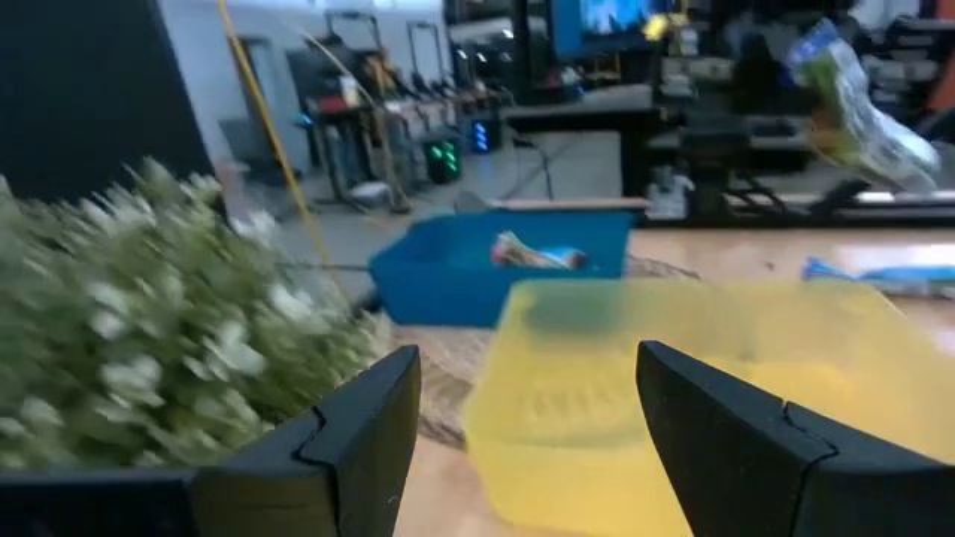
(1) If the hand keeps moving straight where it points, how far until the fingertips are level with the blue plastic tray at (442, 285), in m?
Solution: 0.345 meters.
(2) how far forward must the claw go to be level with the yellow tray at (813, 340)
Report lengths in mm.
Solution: 234 millimeters.
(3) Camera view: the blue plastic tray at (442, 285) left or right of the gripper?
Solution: Left.
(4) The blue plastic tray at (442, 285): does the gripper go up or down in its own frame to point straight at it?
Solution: Down.
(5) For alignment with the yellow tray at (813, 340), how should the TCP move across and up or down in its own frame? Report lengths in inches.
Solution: Right 9.7 inches; down 4.7 inches.
